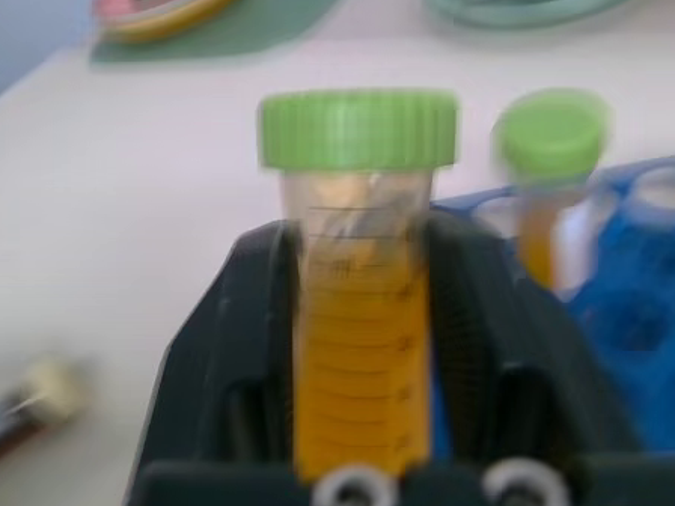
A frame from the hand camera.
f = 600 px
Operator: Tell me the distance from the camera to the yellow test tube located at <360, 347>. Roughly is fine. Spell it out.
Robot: four inches
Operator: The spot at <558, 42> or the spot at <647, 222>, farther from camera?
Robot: the spot at <558, 42>
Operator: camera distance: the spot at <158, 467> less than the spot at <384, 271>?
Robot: yep
